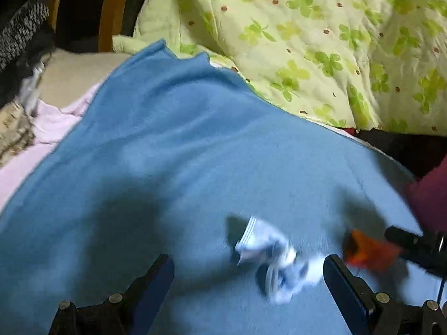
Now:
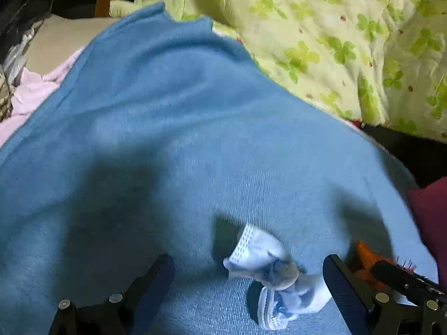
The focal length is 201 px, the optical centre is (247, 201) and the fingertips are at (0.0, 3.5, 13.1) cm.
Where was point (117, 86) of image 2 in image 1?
[135, 117]
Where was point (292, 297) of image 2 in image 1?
[292, 272]
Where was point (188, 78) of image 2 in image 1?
[196, 108]
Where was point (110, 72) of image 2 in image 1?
[127, 106]
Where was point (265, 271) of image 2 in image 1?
[268, 252]
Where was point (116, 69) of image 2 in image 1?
[132, 102]
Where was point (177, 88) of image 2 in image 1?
[187, 117]
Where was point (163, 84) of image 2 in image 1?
[174, 115]
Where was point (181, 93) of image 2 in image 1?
[191, 121]
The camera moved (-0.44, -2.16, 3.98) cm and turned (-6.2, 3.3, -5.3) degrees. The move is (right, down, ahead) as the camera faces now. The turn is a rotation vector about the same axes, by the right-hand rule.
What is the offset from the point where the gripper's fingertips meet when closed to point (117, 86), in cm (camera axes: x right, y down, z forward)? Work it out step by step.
Same point in image 1: (135, 117)
Lens distortion: too large to triangulate
Depth by eye ~ 17.9 cm
Right of the camera ~ -16.2 cm
Down from the camera ~ -14.4 cm
Offset = (right, down, depth) - fingertips = (-16.2, -14.4, 17.9) - (0.0, 3.5, 13.1) = (-16.2, -17.9, 4.8) cm
Is that point where the fingertips would close? no
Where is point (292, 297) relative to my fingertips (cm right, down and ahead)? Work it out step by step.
Same point in image 1: (292, 272)
Lens distortion: too large to triangulate
Depth by eye ~ 11.1 cm
Right of the camera ~ 2.8 cm
Down from the camera ~ 5.8 cm
Offset = (right, down, depth) - fingertips = (2.8, 5.8, 11.1) - (0.0, 3.5, 13.1) = (2.8, 2.3, -2.0) cm
Is that point where the fingertips would close? maybe
